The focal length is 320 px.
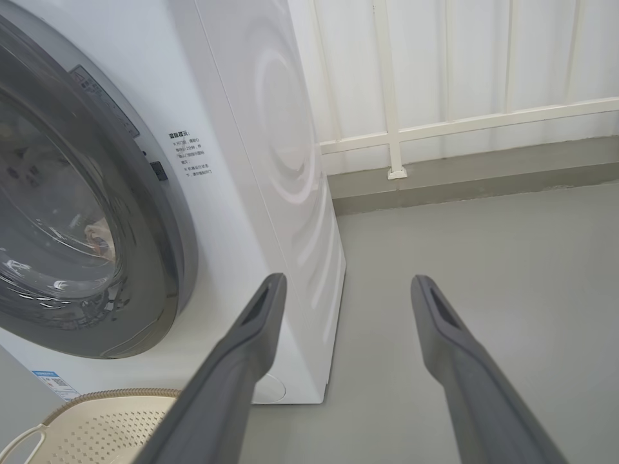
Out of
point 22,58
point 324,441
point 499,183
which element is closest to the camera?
point 22,58

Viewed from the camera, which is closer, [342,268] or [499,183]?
[342,268]

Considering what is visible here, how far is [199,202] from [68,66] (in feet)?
0.529

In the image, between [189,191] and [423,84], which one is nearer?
[189,191]

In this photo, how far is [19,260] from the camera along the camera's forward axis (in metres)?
0.498

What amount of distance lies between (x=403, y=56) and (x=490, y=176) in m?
0.484

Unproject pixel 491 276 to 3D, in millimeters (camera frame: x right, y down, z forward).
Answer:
(425, 104, 701)

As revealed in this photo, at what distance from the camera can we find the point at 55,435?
0.532 m

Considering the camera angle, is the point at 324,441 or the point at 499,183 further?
the point at 499,183

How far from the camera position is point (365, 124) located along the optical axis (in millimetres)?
1099

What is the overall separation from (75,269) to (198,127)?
36.2 centimetres

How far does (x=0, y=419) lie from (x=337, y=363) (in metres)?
0.778

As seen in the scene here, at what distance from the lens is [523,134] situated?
1.070m

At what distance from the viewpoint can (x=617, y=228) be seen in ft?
2.341

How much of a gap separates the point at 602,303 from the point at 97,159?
0.819 metres

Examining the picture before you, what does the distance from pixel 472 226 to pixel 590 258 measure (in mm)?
302

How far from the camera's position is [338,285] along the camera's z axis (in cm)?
73.9

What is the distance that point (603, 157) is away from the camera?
91.5cm

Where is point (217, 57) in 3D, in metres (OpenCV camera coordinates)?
(-0.094, -0.181, 0.333)

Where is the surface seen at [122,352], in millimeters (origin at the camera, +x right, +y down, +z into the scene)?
(-261, 170, 465)

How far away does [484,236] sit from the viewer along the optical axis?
84.4 centimetres

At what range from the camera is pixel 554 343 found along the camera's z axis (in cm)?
50.9

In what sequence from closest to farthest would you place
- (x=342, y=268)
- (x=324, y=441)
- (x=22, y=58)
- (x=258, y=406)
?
1. (x=22, y=58)
2. (x=324, y=441)
3. (x=258, y=406)
4. (x=342, y=268)
